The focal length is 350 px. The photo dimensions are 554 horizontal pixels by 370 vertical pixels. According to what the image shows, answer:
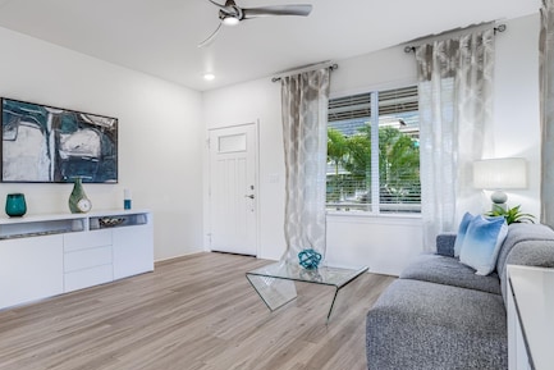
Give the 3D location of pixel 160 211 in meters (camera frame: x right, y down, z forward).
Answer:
(-1.75, 0.40, 5.04)

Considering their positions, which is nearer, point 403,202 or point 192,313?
point 192,313

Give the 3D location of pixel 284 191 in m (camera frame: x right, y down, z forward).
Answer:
(0.08, 0.10, 5.14)

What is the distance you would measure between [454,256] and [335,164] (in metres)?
1.96

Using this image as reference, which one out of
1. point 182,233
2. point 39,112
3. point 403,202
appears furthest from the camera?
point 182,233

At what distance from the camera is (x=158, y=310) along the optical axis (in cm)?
297

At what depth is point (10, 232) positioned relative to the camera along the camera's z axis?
3.07 meters

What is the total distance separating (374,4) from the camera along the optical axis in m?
3.39

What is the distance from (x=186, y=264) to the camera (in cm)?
483

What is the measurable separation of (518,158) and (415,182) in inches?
41.1

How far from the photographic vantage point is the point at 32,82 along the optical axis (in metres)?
3.53

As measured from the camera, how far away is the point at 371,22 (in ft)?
12.3

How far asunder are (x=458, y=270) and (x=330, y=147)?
2.51 metres

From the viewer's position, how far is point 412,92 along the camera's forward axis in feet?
14.4

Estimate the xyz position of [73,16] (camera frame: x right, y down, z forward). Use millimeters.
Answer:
(-1953, -1616, 3157)

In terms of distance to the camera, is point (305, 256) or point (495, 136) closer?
point (305, 256)

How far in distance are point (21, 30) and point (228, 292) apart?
346 centimetres

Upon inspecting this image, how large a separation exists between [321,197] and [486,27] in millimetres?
2511

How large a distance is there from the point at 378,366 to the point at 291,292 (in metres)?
1.66

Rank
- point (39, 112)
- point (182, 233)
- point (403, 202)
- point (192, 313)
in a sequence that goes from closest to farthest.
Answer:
point (192, 313) < point (39, 112) < point (403, 202) < point (182, 233)

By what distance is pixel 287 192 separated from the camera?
4.95m

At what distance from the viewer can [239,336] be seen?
2.52 m

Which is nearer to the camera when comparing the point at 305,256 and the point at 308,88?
the point at 305,256
